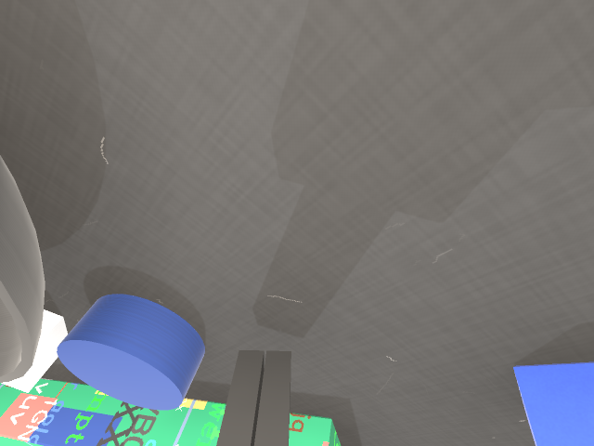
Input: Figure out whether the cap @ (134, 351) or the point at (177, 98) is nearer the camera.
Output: the point at (177, 98)
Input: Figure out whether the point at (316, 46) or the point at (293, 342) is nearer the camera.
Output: the point at (316, 46)
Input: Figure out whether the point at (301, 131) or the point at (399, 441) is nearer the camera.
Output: the point at (301, 131)
